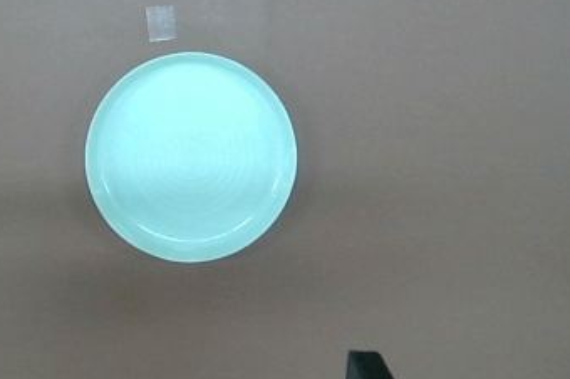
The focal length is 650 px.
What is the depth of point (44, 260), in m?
0.585
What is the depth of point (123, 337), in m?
0.593
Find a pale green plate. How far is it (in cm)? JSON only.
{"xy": [188, 138], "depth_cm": 58.1}
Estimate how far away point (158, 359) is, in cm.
59.5
